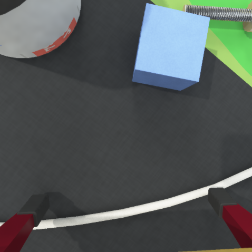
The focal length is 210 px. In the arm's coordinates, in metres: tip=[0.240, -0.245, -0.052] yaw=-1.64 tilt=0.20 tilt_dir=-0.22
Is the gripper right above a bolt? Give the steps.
Bolt: pixel (249, 15)
Going straight down, the gripper lands at: (129, 192)
Offset right in the picture ~ 0.079 m
Offset up in the picture ~ 0.117 m
Picture right, in the arm's axes = (cos(yaw), sin(yaw)) = (cos(-1.64), sin(-1.64)) = (-0.069, -0.998)
Picture up, in the arm's axes = (-sin(yaw), cos(yaw)) = (0.998, -0.069)
Move = offset right * picture right + offset up * picture up = 0.079 * (-0.069, -0.998) + 0.117 * (0.998, -0.069) = (0.111, -0.087) m
Target = tip + move = (0.240, -0.245) + (0.111, -0.087) = (0.351, -0.332) m
Distance to move = sqrt(0.111**2 + (-0.087)**2) = 0.141 m
Lined up (within 0.02 m)? 0.141 >= 0.02, so no
